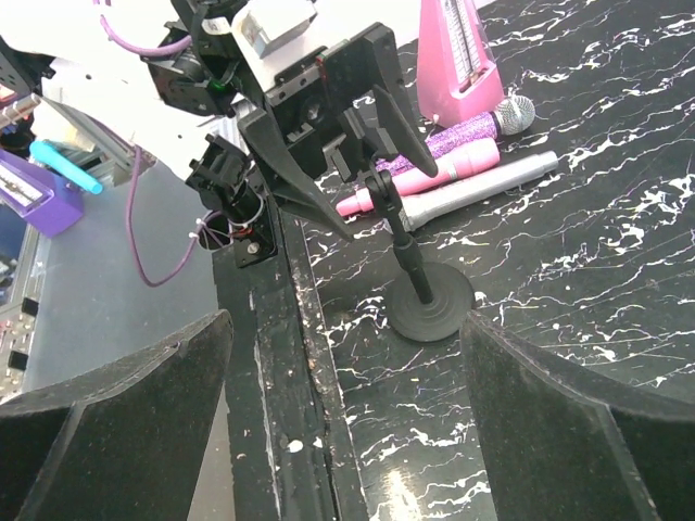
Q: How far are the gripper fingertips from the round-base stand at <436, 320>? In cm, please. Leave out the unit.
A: 36.5
